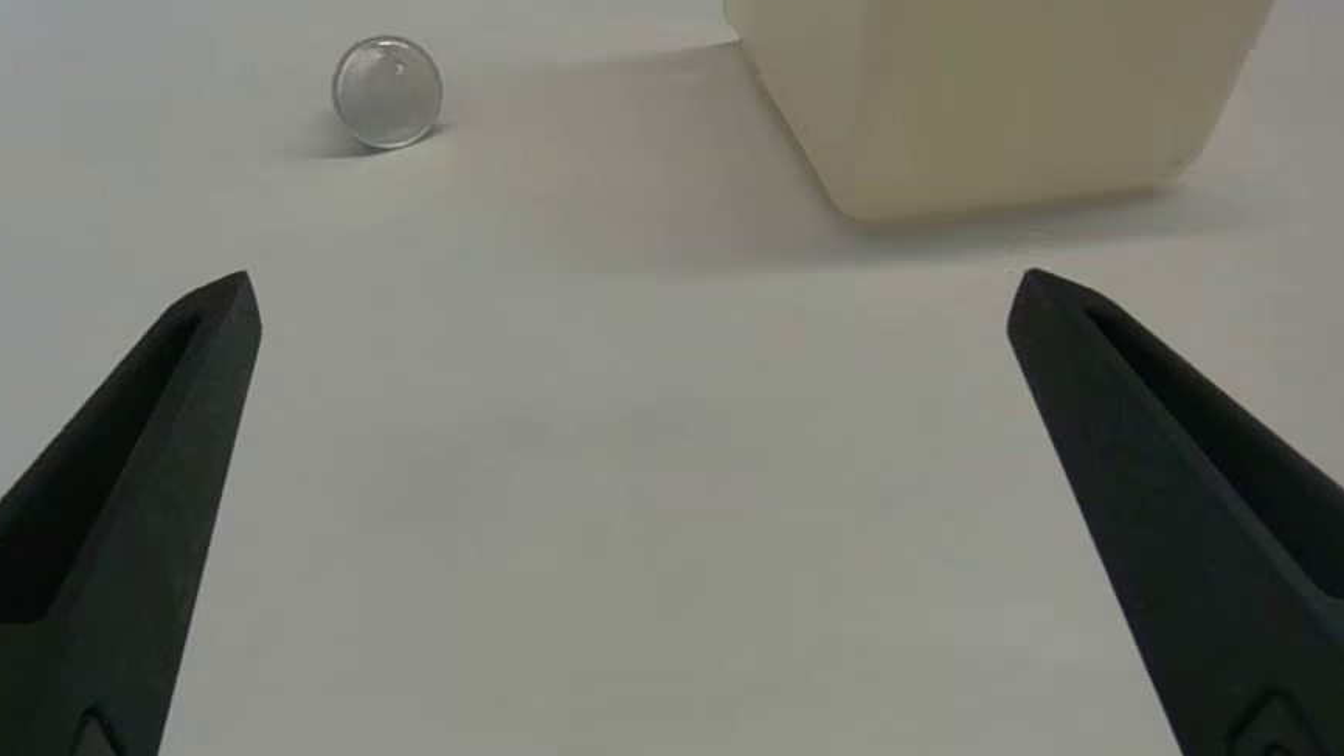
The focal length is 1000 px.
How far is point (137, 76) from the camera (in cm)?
39.2
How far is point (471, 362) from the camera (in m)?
0.259
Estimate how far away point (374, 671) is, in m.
0.195
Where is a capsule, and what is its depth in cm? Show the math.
Position in the image: (388, 92)
Edges: (387, 36), (387, 151)
Span in pixels = 151 − 36 = 115 px
Actual span ≈ 3.7 cm
Distance from the camera = focal length × actual span / span in pixels = 1000 × 3.7 / 115 = 32.2 cm
